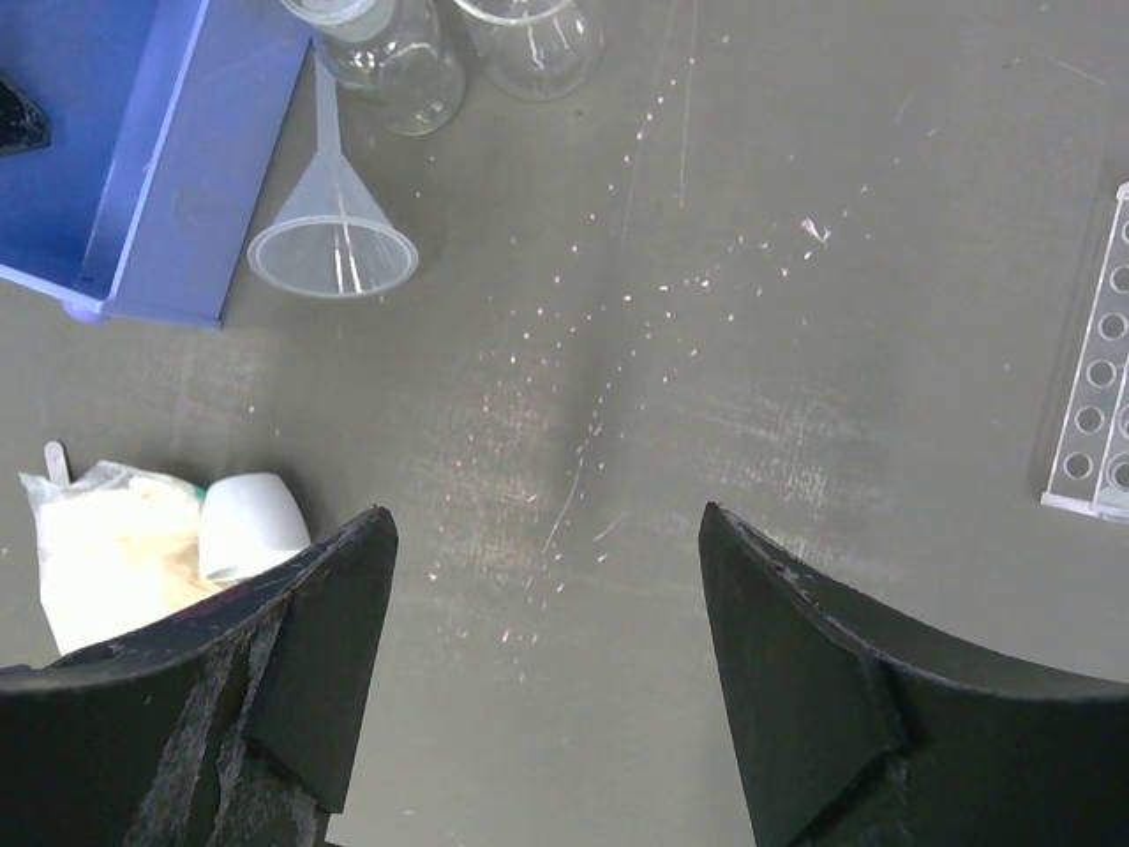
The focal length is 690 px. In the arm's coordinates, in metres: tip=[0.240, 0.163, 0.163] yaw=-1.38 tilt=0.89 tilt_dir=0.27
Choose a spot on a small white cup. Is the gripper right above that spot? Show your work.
Small white cup: at (253, 524)
Going straight down, the gripper lands at: (587, 479)
Error right in the image ≈ -0.134 m
Error up in the image ≈ -0.017 m
Image right, in the arm's axes = (cos(yaw), sin(yaw)) = (cos(-1.38), sin(-1.38)) = (0.190, -0.982)
Image up, in the arm's axes = (-sin(yaw), cos(yaw)) = (0.982, 0.190)
Move = error right × image right + error up × image up = -0.134 × (0.190, -0.982) + (-0.017) × (0.982, 0.190) = (-0.042, 0.128) m
New position = tip + move = (0.240, 0.163) + (-0.042, 0.128) = (0.198, 0.291) m
Distance to move = √((-0.042)² + 0.128²) = 0.135 m
Lined up (within 0.02 m)? 0.135 ≥ 0.02, so no
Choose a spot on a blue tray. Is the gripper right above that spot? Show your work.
Blue tray: at (150, 221)
Going straight down, the gripper lands at: (587, 479)
Error right in the image ≈ -0.153 m
Error up in the image ≈ 0.096 m
Image right, in the arm's axes = (cos(yaw), sin(yaw)) = (cos(-1.38), sin(-1.38)) = (0.190, -0.982)
Image up, in the arm's axes = (-sin(yaw), cos(yaw)) = (0.982, 0.190)
Move = error right × image right + error up × image up = -0.153 × (0.190, -0.982) + 0.096 × (0.982, 0.190) = (0.065, 0.168) m
New position = tip + move = (0.240, 0.163) + (0.065, 0.168) = (0.305, 0.331) m
Distance to move = √(0.065² + 0.168²) = 0.180 m
Lined up (within 0.02 m)? 0.180 ≥ 0.02, so no
